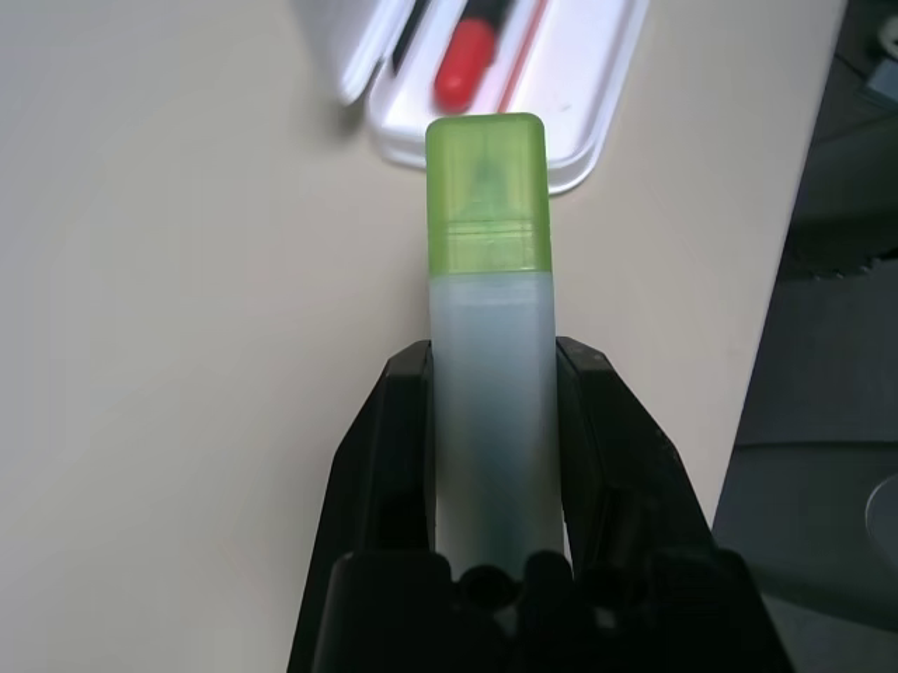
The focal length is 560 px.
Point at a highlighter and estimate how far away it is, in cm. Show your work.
Pixel: (488, 338)
Edge pixels: (432, 349), (554, 345)
Size in the image = sqrt((554 - 432)**2 + (349 - 345)**2) = 122 px
Actual size ~ 2.3 cm
Depth = focal length * actual size / size in the image = 560 * 2.3 / 122 = 10.6 cm
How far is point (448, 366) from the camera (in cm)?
10.5
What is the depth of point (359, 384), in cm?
18.4
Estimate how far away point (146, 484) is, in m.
0.18
